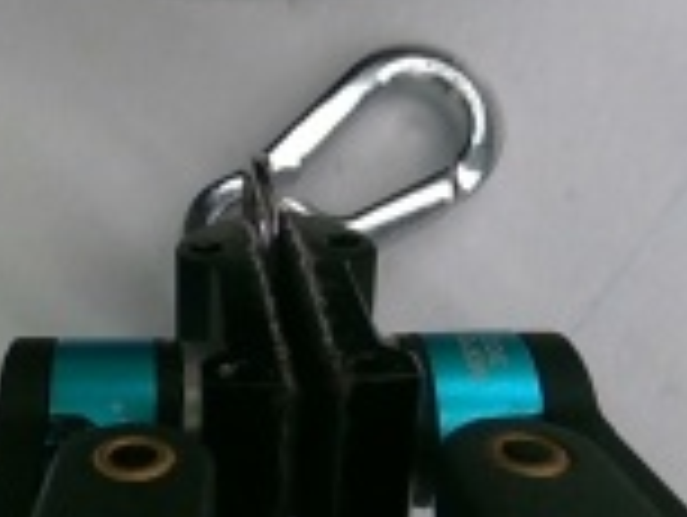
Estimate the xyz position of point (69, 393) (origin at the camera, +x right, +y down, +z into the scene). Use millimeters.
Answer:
(-23, 11, 80)

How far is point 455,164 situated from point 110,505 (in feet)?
0.272

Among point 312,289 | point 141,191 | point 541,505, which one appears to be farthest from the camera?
point 141,191

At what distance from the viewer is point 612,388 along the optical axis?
136mm

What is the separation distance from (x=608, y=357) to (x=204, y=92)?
0.065m

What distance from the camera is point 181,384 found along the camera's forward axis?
0.267 feet

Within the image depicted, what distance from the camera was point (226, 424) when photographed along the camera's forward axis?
0.077m

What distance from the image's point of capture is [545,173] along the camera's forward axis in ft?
0.463

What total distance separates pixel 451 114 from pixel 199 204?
0.037 metres

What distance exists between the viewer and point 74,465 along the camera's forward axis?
0.066 m

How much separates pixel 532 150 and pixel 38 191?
0.224 feet

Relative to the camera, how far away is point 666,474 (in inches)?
5.32

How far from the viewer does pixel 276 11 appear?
0.139 metres

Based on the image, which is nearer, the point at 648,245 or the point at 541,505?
the point at 541,505

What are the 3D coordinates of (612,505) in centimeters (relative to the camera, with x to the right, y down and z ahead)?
(1.7, 1.6, 6.8)

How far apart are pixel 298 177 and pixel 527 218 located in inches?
1.25

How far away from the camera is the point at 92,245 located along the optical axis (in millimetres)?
127

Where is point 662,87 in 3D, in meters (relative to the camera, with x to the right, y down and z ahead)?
(0.044, -0.024, 0.147)

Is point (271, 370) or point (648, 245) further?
point (648, 245)

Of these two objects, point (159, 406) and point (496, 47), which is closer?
point (159, 406)

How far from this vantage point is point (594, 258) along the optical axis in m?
0.140

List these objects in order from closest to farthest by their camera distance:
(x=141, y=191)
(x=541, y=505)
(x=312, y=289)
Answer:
(x=541, y=505) → (x=312, y=289) → (x=141, y=191)
